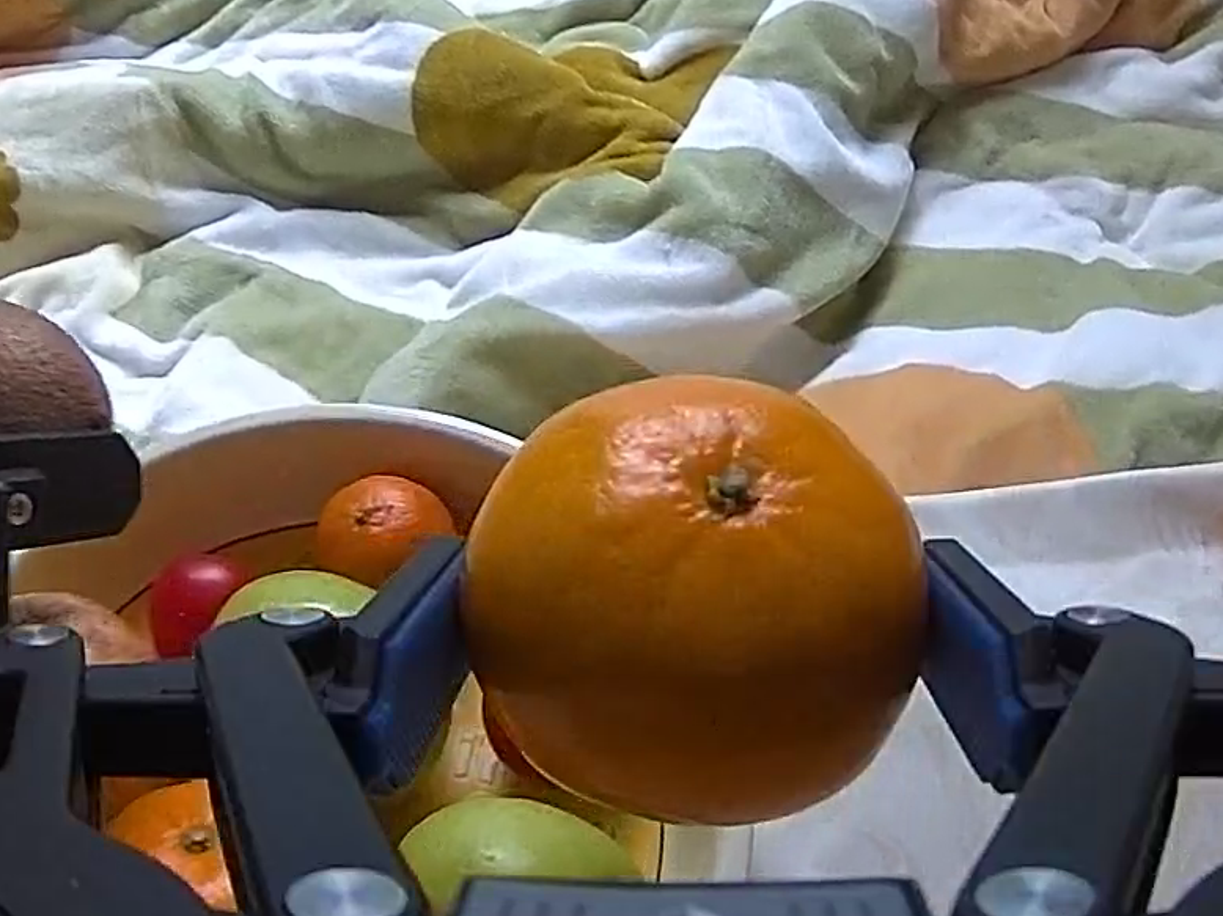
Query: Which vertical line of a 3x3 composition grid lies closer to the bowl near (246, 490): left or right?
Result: Left.
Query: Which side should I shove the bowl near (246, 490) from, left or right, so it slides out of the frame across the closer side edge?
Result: Right.
